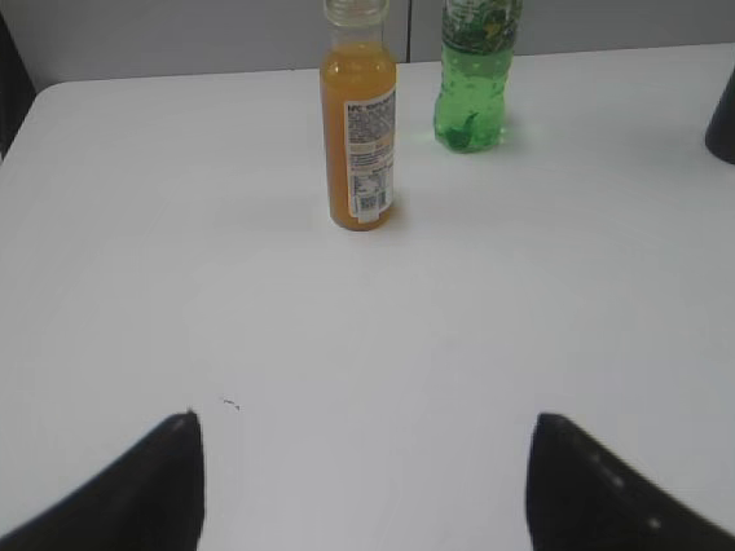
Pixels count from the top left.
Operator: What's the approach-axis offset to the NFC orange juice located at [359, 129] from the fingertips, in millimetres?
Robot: 344
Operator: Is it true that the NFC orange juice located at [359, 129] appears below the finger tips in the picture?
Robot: no
